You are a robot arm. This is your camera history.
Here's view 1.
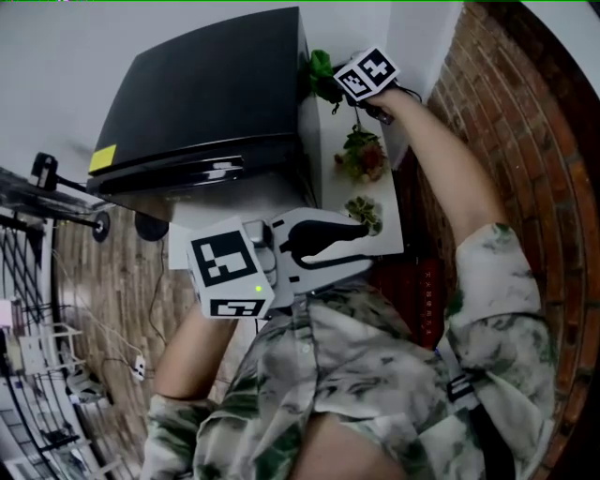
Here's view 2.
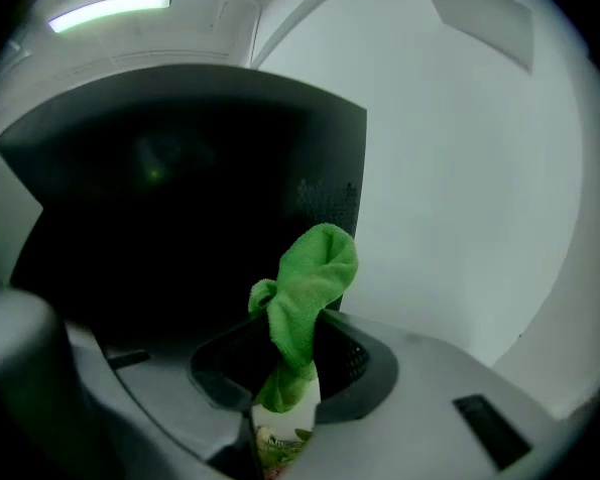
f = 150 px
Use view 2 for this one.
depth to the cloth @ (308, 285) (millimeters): 94
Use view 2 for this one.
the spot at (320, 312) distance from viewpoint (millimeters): 94
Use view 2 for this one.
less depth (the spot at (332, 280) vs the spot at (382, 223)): spot at (332, 280)
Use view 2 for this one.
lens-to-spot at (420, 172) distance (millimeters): 267
